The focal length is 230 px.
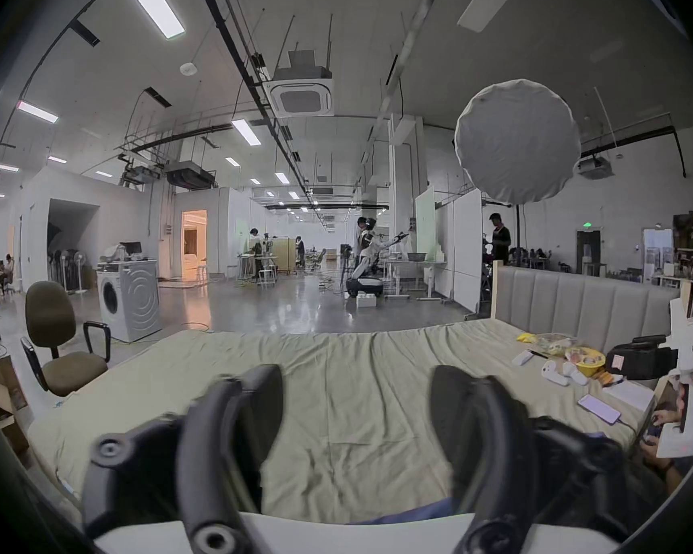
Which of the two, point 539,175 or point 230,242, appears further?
point 230,242

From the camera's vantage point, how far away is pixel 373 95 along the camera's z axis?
4.63 meters

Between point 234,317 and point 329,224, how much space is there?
4835 mm

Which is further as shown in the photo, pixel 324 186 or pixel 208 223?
pixel 324 186

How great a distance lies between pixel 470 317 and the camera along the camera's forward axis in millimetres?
2793

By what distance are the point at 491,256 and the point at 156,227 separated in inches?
342.44

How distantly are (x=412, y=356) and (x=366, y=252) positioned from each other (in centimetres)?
349.1

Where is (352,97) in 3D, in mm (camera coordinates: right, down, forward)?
(113, -4678, 4762)

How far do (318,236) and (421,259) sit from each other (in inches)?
160.28

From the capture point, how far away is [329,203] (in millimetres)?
7412

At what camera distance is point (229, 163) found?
260.65 inches

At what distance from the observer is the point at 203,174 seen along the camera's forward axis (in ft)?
18.38

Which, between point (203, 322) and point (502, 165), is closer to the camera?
point (502, 165)

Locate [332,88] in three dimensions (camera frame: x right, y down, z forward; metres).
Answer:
(-0.230, -2.667, 2.529)

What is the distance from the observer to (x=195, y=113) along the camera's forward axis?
170.88 inches

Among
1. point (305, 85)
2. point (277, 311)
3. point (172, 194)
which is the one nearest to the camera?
point (305, 85)

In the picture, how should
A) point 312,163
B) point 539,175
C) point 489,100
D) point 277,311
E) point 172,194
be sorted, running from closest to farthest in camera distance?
point 489,100
point 539,175
point 277,311
point 172,194
point 312,163

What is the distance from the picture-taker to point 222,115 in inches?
179.58

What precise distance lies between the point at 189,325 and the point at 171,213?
5.55 metres

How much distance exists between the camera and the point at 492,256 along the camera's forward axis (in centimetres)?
373.1

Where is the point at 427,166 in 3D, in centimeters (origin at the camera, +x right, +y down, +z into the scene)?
(243.2, -334.5, 611.9)

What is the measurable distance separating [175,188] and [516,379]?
8.87 m

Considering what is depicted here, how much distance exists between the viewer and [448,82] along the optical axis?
3.56m
